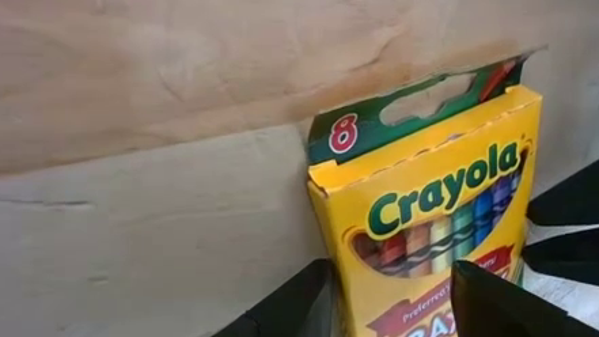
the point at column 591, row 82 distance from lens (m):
0.143
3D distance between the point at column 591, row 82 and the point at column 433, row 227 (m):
0.087
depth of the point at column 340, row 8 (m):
0.089
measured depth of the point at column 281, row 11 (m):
0.083
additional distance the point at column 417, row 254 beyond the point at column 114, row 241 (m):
0.028
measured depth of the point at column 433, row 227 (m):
0.110
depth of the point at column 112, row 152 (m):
0.077
